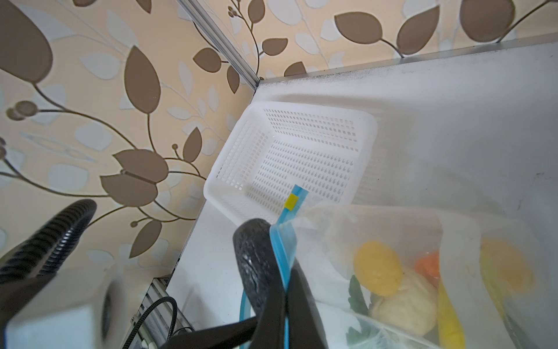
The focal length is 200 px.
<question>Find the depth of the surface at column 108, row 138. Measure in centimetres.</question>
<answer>48.3</answer>
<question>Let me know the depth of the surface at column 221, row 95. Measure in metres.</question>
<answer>0.706</answer>
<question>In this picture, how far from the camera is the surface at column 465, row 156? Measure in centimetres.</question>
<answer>32.1</answer>
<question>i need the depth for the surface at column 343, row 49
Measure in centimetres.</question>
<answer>51.8</answer>
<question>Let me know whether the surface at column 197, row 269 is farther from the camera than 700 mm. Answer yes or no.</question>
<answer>no</answer>
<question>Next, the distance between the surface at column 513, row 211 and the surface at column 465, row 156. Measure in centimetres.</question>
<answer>9.3</answer>
